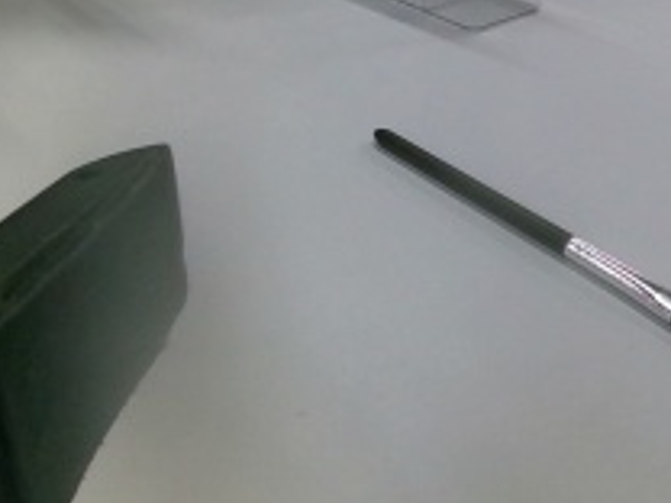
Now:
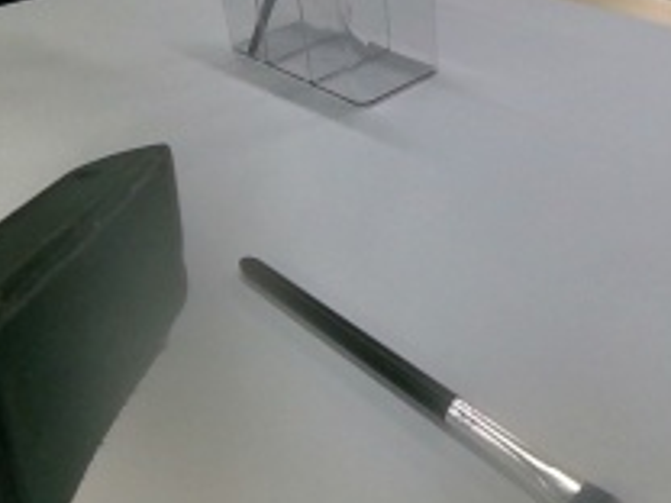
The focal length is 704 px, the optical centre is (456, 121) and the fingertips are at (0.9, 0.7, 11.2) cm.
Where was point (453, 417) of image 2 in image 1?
[571, 251]
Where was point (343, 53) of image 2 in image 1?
out of view
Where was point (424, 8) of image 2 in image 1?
out of view
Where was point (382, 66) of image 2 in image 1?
[489, 1]
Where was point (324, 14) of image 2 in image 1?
out of view
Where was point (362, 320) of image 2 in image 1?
[485, 179]
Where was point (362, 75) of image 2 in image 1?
[472, 7]
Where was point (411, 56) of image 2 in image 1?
out of view
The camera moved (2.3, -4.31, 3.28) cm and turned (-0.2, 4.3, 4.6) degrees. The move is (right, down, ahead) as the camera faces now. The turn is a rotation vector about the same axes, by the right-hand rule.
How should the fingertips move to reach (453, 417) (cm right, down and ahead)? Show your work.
Same point in image 1: (571, 251)
Lens distortion: small
Without the rotation = (571, 251) rotated by (0.2, -4.3, -4.6) degrees = (527, 240)
Shift in y = 240 - 417 = -177 px
Pixels from centre = 240 - 121 = 119 px
Depth = (focal length * move down - pixels from centre * move ahead) / shift = (704 * (-4.31) - 119 * 3.28) / (-177) = (-3034.24 - 390.32) / (-177) = -3424.56 / (-177) = 19.3 cm
Right of the camera = (x - centre x) * depth / focal length = (453 - 456) * 19.3 / 704 = -0.1 cm
Down from the camera = (y - centre y) * depth / focal length = (417 - 121) * 19.3 / 704 = 8.1 cm
From the fingertips = (right, down, depth) - fingertips = (-0.1, 8.1, 19.3) - (0.9, 0.7, 11.2) = (-1.0, 7.4, 8.1) cm
Would the fingertips close on that exact spot? no
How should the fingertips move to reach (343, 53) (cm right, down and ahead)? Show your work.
Same point in image 1: out of view, so can't triangulate
Depth ≈ 34.8 cm
Right of the camera = (x - centre x) * depth / focal length = (343 - 456) * 34.8 / 704 = -5.6 cm
Down from the camera = (y - centre y) * depth / focal length = (53 - 121) * 34.8 / 704 = -3.4 cm
From the fingertips = (right, down, depth) - fingertips = (-5.6, -3.4, 34.8) - (0.9, 0.7, 11.2) = (-6.5, -4.1, 23.6) cm
Would the fingertips close on that exact spot? no
